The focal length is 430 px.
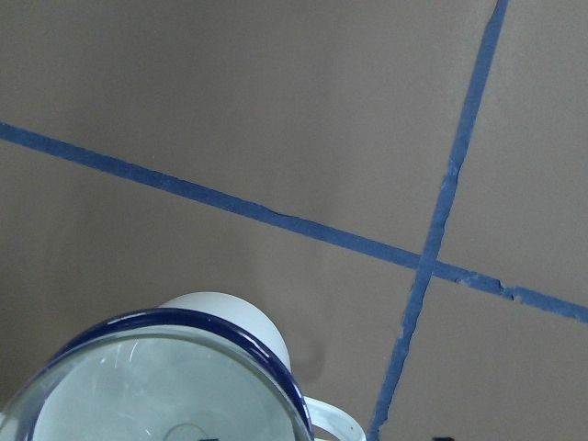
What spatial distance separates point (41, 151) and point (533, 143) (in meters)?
0.297

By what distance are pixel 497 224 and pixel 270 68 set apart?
168mm

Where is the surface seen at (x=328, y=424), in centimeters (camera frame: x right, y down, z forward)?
(2.0, 11.7, 24.8)

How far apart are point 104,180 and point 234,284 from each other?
99 millimetres

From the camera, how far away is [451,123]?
26.0cm

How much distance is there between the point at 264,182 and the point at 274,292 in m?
0.067

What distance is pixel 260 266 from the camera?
257 mm

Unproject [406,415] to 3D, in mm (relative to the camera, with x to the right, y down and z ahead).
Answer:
(68, 117, 259)

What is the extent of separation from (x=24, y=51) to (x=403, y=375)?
298 millimetres

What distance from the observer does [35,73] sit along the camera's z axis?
0.825ft

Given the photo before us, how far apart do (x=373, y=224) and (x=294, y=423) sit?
0.126 m

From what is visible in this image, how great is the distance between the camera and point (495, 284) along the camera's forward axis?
0.260m

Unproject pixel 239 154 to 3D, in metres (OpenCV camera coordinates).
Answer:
(-0.033, -0.041, 0.256)

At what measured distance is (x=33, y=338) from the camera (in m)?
0.252

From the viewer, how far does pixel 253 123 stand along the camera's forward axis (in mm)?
256

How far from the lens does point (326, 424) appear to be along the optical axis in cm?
24.8

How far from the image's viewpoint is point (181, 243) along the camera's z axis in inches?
10.07

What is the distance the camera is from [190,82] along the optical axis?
0.837 ft
